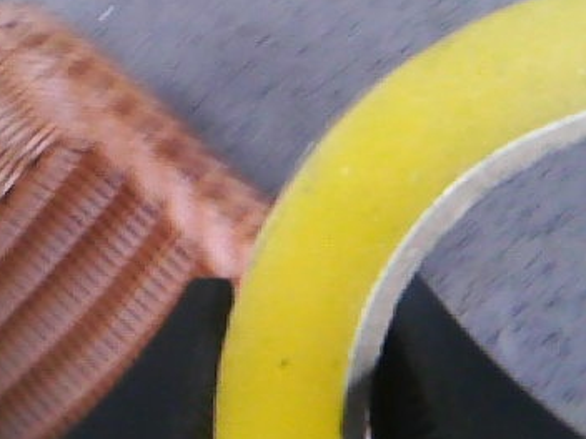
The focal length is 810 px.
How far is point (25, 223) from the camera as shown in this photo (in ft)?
1.194

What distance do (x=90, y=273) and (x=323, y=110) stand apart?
0.120 meters

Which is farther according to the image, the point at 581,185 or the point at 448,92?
the point at 581,185

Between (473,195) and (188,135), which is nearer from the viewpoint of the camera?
(473,195)

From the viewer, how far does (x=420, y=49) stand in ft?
1.109

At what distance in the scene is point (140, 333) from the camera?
34.4 centimetres

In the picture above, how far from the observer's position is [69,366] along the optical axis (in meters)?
0.351

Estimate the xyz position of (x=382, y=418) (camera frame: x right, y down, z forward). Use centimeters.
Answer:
(1.0, 2.3, 9.9)

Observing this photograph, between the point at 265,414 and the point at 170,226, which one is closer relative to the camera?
the point at 265,414

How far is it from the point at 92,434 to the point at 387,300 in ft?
0.109

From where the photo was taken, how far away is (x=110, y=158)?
1.153 feet

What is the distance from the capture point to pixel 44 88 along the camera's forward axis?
337 millimetres

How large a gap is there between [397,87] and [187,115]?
0.925 feet

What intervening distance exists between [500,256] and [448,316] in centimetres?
23.5

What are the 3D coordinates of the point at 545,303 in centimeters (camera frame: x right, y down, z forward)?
(9.6, 3.2, 31.5)

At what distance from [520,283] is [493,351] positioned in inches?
1.10

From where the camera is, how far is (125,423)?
78mm

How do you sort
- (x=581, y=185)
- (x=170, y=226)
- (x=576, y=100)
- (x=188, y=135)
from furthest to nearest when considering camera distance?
(x=170, y=226) → (x=581, y=185) → (x=188, y=135) → (x=576, y=100)

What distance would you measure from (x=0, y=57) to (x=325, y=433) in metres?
0.273

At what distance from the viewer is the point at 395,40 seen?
1.121 feet

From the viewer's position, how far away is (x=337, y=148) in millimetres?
90

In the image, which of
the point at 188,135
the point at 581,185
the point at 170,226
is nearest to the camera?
the point at 188,135

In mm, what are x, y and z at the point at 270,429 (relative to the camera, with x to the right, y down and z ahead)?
(-2, 22, 92)
